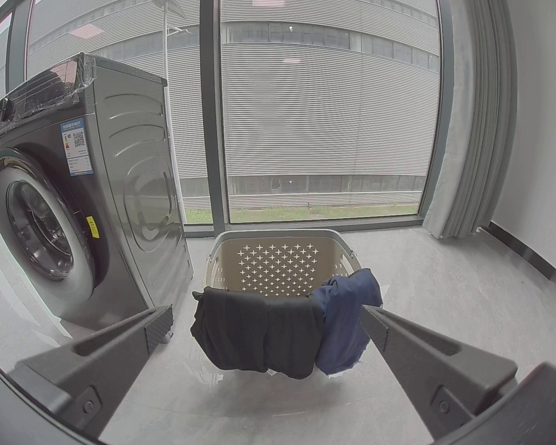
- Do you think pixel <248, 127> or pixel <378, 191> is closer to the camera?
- Pixel <248, 127>
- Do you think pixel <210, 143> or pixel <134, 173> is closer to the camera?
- Pixel <134, 173>
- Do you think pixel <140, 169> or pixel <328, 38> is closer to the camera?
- Pixel <140, 169>
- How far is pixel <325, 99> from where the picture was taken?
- 97.9 cm
